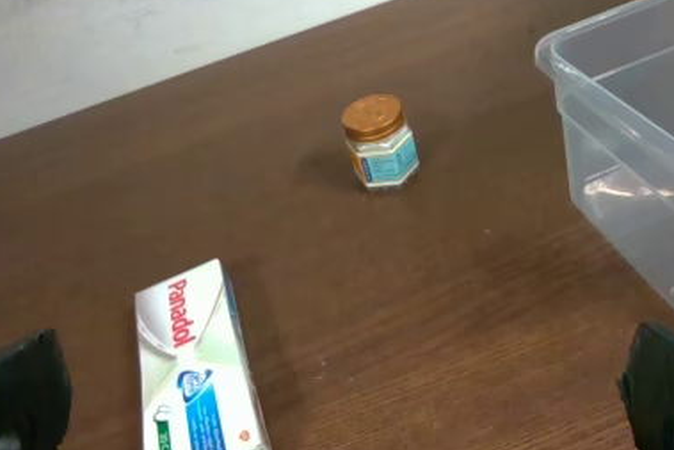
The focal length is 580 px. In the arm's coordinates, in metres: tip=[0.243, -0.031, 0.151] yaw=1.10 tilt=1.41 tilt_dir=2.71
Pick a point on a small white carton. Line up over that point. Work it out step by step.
Small white carton: at (201, 420)
Where the gripper would land: below the image
Error right in the image ≈ -0.100 m
Error up in the image ≈ 0.077 m
Image right, in the arm's axes = (cos(yaw), sin(yaw)) = (cos(1.10), sin(1.10)) = (0.454, 0.891)
Image up, in the arm's axes = (-sin(yaw), cos(yaw)) = (-0.891, 0.454)
Move = error right · image right + error up · image up = -0.100 · (0.454, 0.891) + 0.077 · (-0.891, 0.454) = (-0.114, -0.054) m
Goal = tip + move = (0.243, -0.031) + (-0.114, -0.054) = (0.129, -0.085) m
Length of the move = √((-0.114)² + (-0.054)²) = 0.126 m
Lined up before the move (within 0.02 m)? 0.126 ≥ 0.02, so no
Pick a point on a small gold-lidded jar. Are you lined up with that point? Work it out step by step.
Small gold-lidded jar: at (379, 136)
Where the gripper would land: below the image
Error right in the image ≈ -0.012 m
Error up in the image ≈ 0.242 m
Image right, in the arm's axes = (cos(yaw), sin(yaw)) = (cos(1.10), sin(1.10)) = (0.454, 0.891)
Image up, in the arm's axes = (-sin(yaw), cos(yaw)) = (-0.891, 0.454)
Move = error right · image right + error up · image up = -0.012 · (0.454, 0.891) + 0.242 · (-0.891, 0.454) = (-0.221, 0.099) m
Goal = tip + move = (0.243, -0.031) + (-0.221, 0.099) = (0.022, 0.068) m
Length of the move = √((-0.221)² + 0.099²) = 0.242 m
Lined up (within 0.02 m)? 0.242 ≥ 0.02, so no
